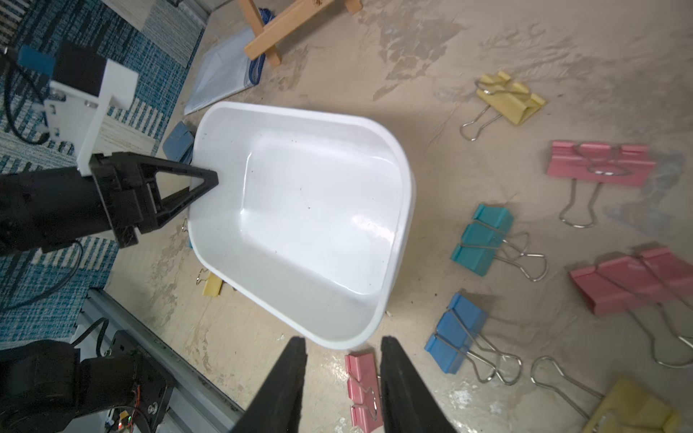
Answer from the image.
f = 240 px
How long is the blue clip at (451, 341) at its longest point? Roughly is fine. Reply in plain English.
About 5 centimeters, I think.
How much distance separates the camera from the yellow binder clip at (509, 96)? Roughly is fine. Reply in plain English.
21 centimeters from the camera.
